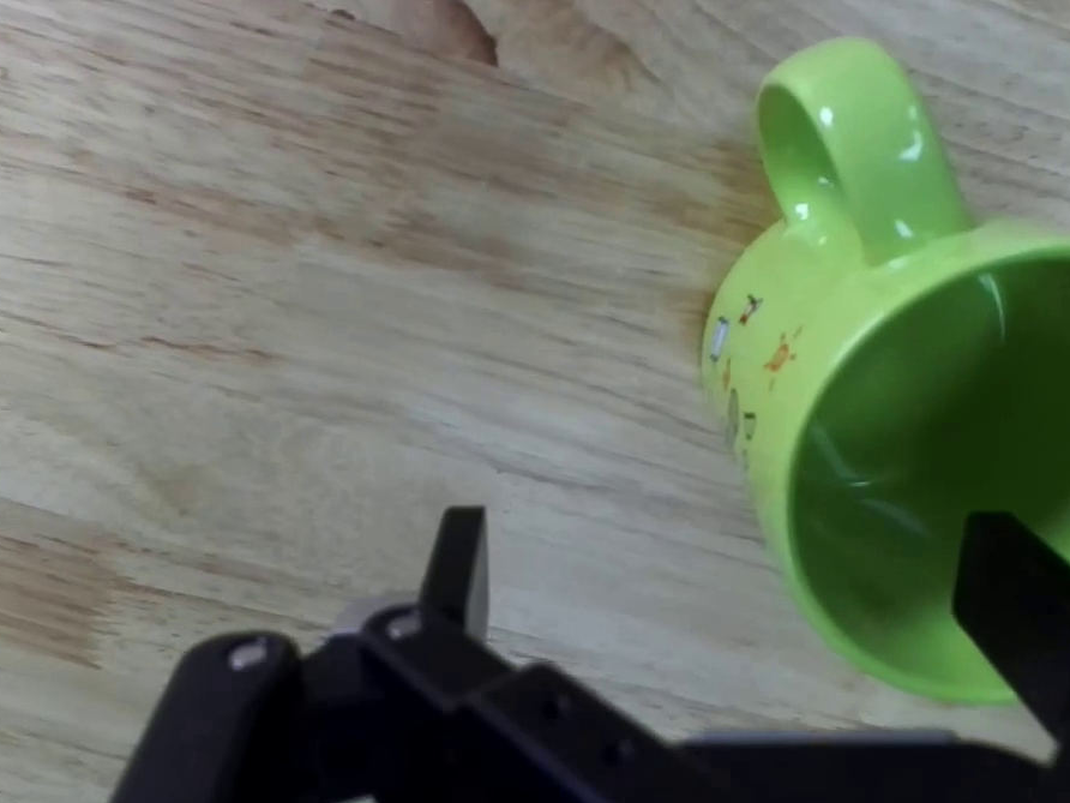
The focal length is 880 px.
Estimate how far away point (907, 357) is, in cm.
23.3
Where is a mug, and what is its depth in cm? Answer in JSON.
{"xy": [960, 364], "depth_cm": 23.2}
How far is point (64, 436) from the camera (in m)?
0.248
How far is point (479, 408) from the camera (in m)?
0.245
